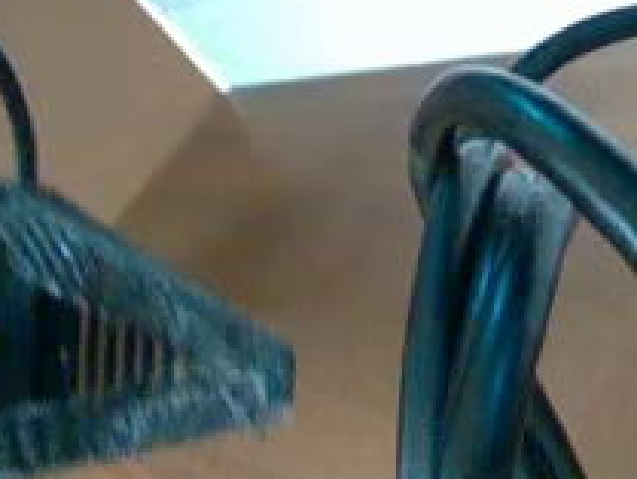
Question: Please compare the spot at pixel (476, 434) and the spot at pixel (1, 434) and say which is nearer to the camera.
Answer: Looks like the spot at pixel (476, 434).

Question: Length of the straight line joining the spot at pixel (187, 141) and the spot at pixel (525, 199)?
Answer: They're about 104.3 centimetres apart.

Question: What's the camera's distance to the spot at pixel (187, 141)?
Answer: Depth: 110.8 centimetres.

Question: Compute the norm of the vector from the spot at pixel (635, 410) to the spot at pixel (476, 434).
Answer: Roughly 41.3 centimetres in a straight line.

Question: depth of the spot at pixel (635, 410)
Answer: Around 46.1 centimetres.

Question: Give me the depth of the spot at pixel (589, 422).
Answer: 47.5 centimetres from the camera.

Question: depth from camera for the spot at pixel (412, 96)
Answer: It's about 83.9 centimetres away.

